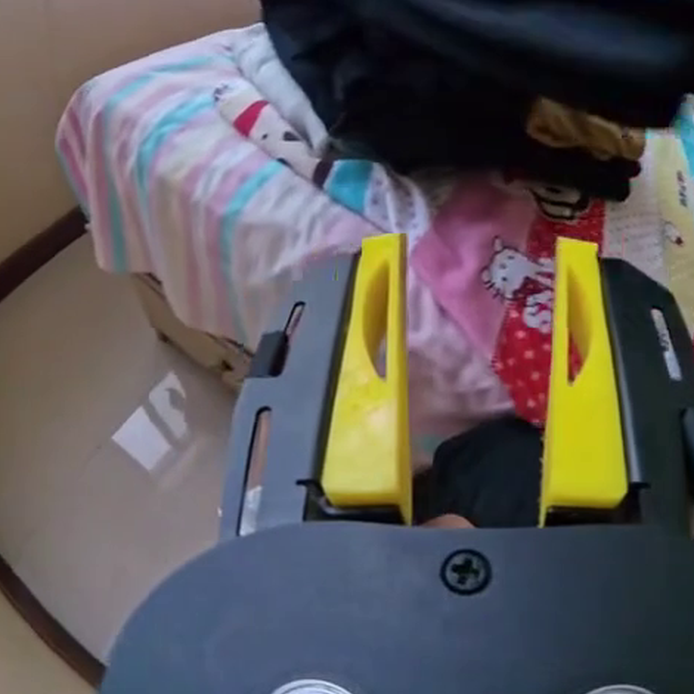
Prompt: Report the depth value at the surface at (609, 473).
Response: 62 mm.

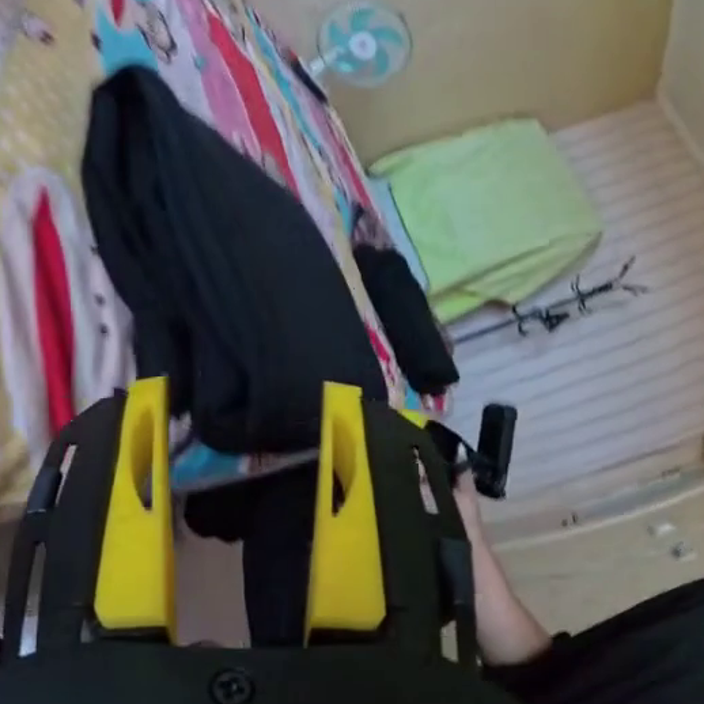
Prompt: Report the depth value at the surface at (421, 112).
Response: 2055 mm.

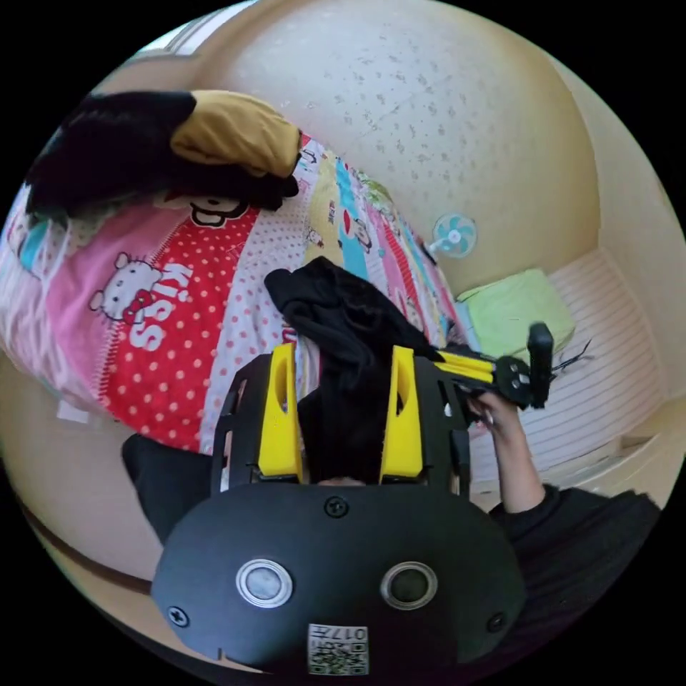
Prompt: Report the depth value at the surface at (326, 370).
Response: 287 mm.

